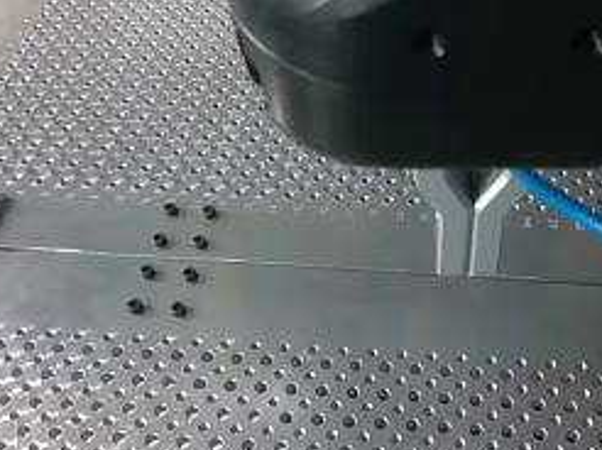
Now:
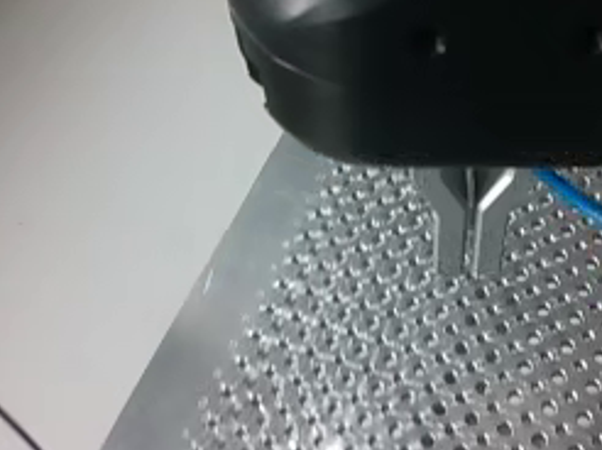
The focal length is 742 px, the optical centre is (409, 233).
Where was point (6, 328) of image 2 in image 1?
out of view
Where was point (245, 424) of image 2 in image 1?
out of view
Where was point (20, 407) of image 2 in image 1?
out of view
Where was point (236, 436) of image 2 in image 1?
out of view
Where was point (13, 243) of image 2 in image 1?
out of view
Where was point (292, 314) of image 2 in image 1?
out of view
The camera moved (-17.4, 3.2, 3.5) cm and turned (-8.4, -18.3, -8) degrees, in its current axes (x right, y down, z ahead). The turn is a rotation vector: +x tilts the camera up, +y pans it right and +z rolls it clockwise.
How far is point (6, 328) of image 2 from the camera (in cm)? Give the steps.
In image 1: out of view, so can't triangulate
Depth ≈ 91.1 cm
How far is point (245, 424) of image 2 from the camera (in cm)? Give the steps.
In image 1: out of view, so can't triangulate
Depth ≈ 45.0 cm
